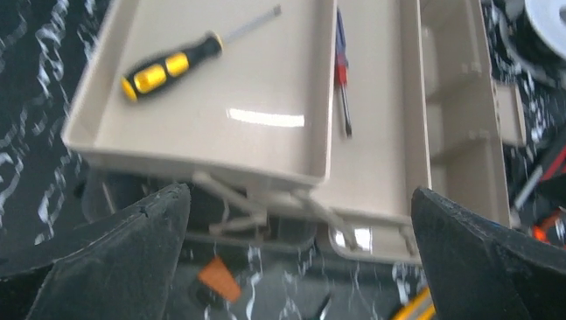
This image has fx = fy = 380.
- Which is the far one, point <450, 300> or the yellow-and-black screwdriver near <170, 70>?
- the yellow-and-black screwdriver near <170, 70>
